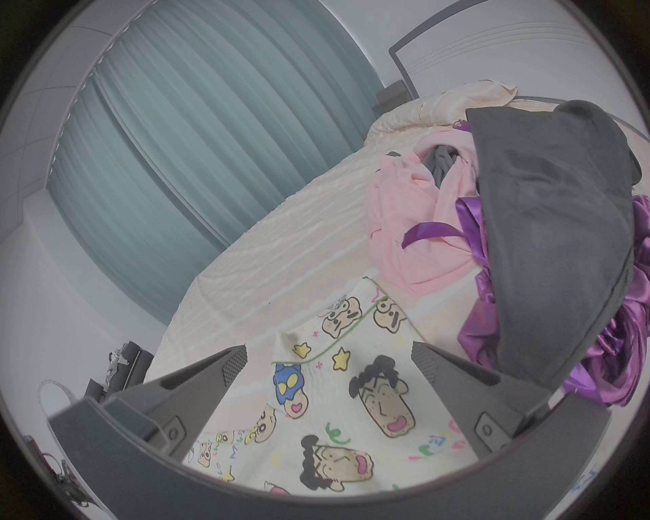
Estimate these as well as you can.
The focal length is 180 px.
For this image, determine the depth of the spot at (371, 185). 12.0 inches
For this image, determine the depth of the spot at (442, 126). 15.7 inches
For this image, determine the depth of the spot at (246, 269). 20.3 inches
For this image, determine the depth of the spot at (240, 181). 44.7 inches
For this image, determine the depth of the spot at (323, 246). 13.2 inches
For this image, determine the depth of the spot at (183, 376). 1.7 inches
